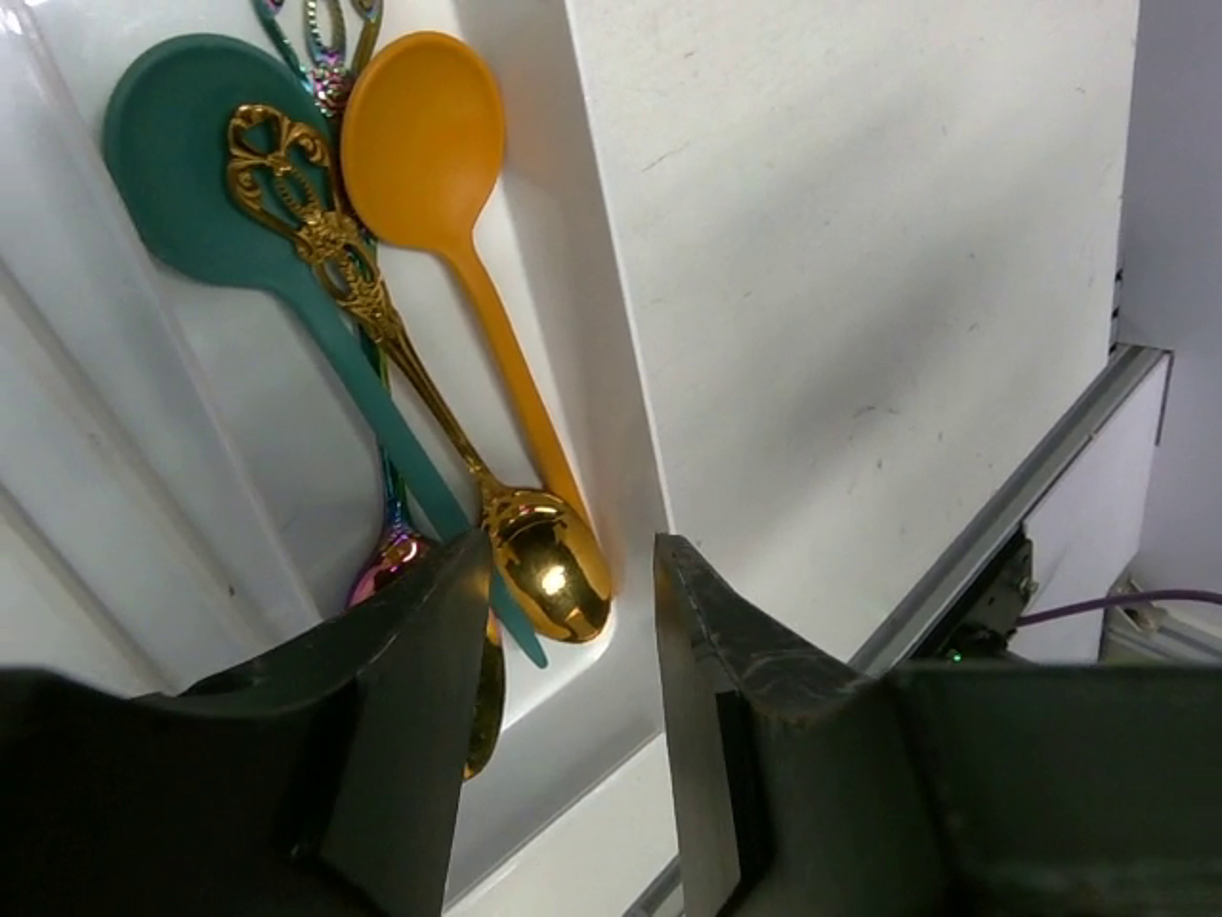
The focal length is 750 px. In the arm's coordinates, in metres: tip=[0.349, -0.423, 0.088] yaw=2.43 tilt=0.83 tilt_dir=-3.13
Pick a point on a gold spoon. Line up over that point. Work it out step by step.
Gold spoon: at (411, 373)
Spot straight below the gripper: (436, 469)
Error right in the picture ≈ -0.003 m
Error up in the picture ≈ 0.025 m
Picture right, in the arm's axes = (cos(yaw), sin(yaw)) = (cos(2.43), sin(2.43)) = (-0.757, 0.653)
Picture up, in the arm's axes = (-sin(yaw), cos(yaw)) = (-0.653, -0.757)
Move = error right · picture right + error up · picture up = -0.003 · (-0.757, 0.653) + 0.025 · (-0.653, -0.757) = (-0.014, -0.021) m
New position = tip + move = (0.349, -0.423) + (-0.014, -0.021) = (0.335, -0.444) m
Length of the move = √((-0.014)² + (-0.021)²) = 0.025 m
Lined up before the move (within 0.02 m)? 0.025 ≥ 0.02, so no
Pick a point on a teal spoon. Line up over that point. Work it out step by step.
Teal spoon: at (193, 172)
Spot straight below the gripper: (436, 469)
Error right in the picture ≈ -0.045 m
Error up in the picture ≈ 0.071 m
Picture right, in the arm's axes = (cos(yaw), sin(yaw)) = (cos(2.43), sin(2.43)) = (-0.757, 0.653)
Picture up, in the arm's axes = (-sin(yaw), cos(yaw)) = (-0.653, -0.757)
Move = error right · picture right + error up · picture up = -0.045 · (-0.757, 0.653) + 0.071 · (-0.653, -0.757) = (-0.012, -0.083) m
New position = tip + move = (0.349, -0.423) + (-0.012, -0.083) = (0.337, -0.506) m
Length of the move = √((-0.012)² + (-0.083)²) = 0.084 m
Lined up before the move (within 0.02 m)? 0.084 ≥ 0.02, so no
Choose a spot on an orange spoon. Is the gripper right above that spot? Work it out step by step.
Orange spoon: at (487, 325)
Spot straight below the gripper: (436, 469)
Error right in the picture ≈ 0.017 m
Error up in the picture ≈ 0.034 m
Picture right, in the arm's axes = (cos(yaw), sin(yaw)) = (cos(2.43), sin(2.43)) = (-0.757, 0.653)
Picture up, in the arm's axes = (-sin(yaw), cos(yaw)) = (-0.653, -0.757)
Move = error right · picture right + error up · picture up = 0.017 · (-0.757, 0.653) + 0.034 · (-0.653, -0.757) = (-0.035, -0.015) m
New position = tip + move = (0.349, -0.423) + (-0.035, -0.015) = (0.314, -0.438) m
Length of the move = √((-0.035)² + (-0.015)²) = 0.038 m
Lined up (within 0.02 m)? 0.038 ≥ 0.02, so no
